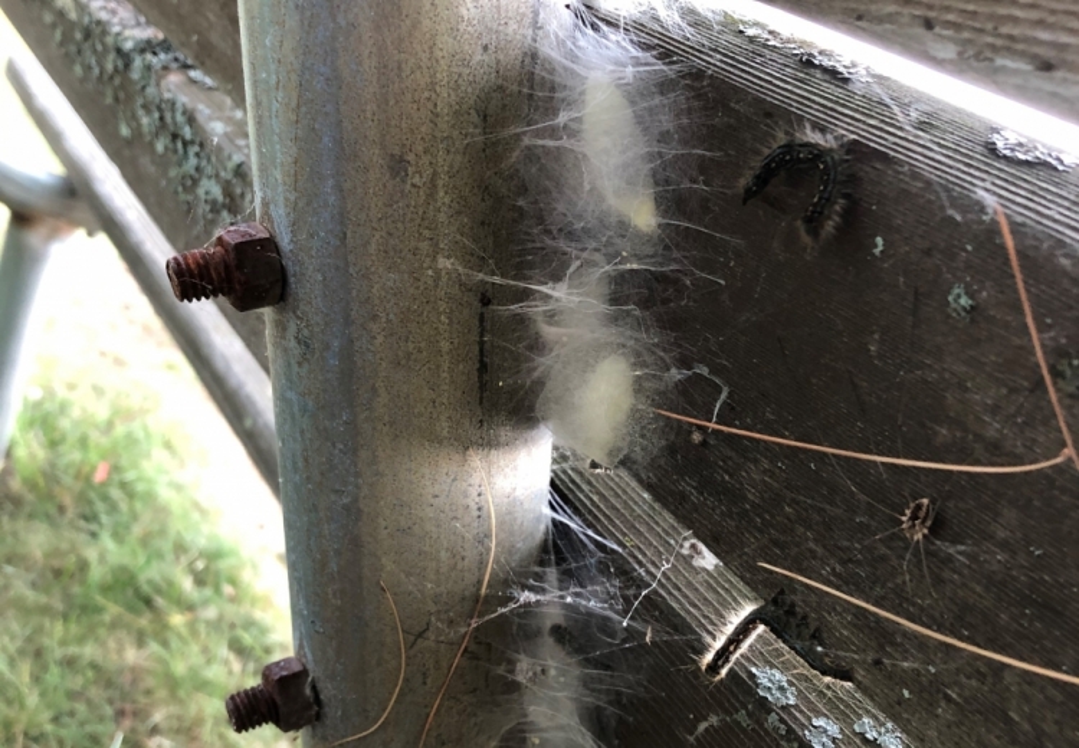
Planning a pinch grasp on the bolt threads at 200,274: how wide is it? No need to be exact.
1 centimeter

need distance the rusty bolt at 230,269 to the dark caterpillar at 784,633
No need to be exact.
12 centimeters

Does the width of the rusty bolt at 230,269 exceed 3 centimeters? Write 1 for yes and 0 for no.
0

